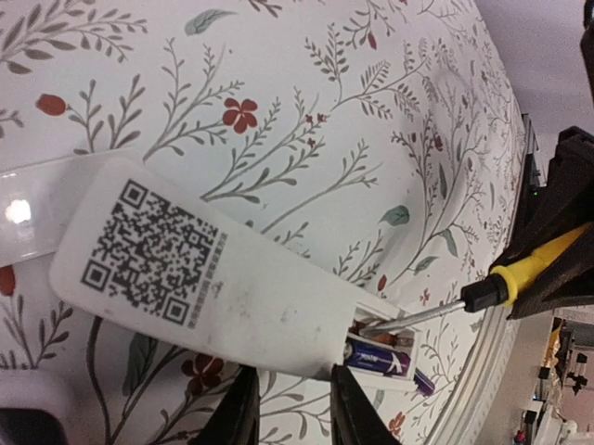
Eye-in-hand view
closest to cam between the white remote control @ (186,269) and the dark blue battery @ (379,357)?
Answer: white remote control
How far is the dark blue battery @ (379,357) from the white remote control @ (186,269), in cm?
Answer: 8.2
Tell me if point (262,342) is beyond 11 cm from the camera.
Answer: No.
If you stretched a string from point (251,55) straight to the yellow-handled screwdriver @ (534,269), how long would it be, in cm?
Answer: 14.8
